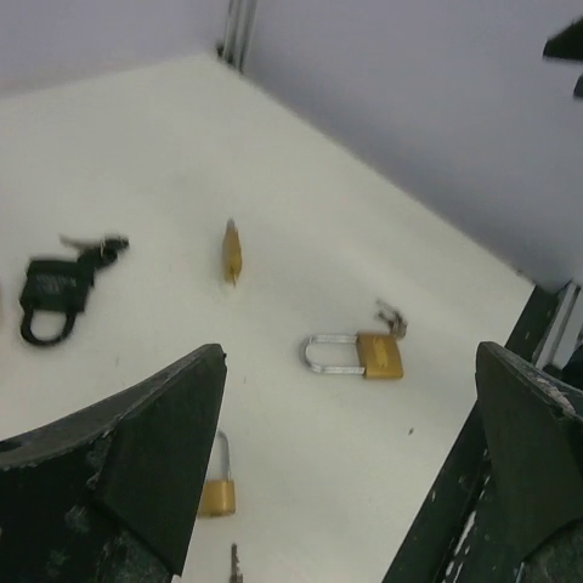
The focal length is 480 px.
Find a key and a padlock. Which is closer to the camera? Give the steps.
Key: at (233, 555), depth ≈ 36.9 cm
Padlock: at (377, 349), depth ≈ 53.1 cm
Comparison: 36.9 < 53.1
Closer to the camera: key
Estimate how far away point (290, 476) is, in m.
0.425
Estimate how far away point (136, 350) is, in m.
0.447
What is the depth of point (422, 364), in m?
0.560
